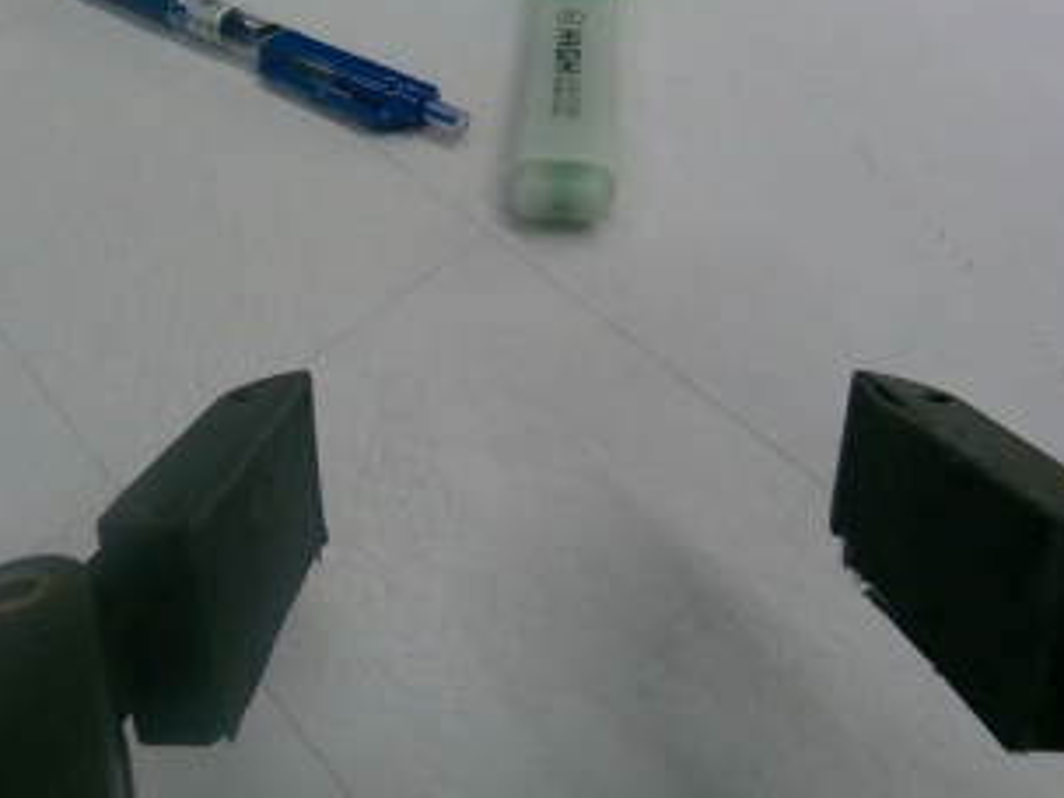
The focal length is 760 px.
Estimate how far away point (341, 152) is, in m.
0.19
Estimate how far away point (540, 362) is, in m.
0.15
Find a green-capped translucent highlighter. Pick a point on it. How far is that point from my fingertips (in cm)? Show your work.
Where the fingertips would meet: at (569, 435), depth ≈ 11.2 cm
Green-capped translucent highlighter: at (565, 145), depth ≈ 16.8 cm
Ahead = object depth - fingertip depth = 16.8 - 11.2 = 5.6 cm
Right of the fingertips ≈ 0.4 cm
Down from the fingertips ≈ -6.0 cm
Distance = sqrt(ahead^2 + right^2 + down^2) = sqrt(5.6^2 + 0.4^2 + (-6.0)^2) = 8.2 cm
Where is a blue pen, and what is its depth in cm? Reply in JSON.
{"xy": [355, 89], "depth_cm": 19.0}
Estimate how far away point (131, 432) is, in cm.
14.6
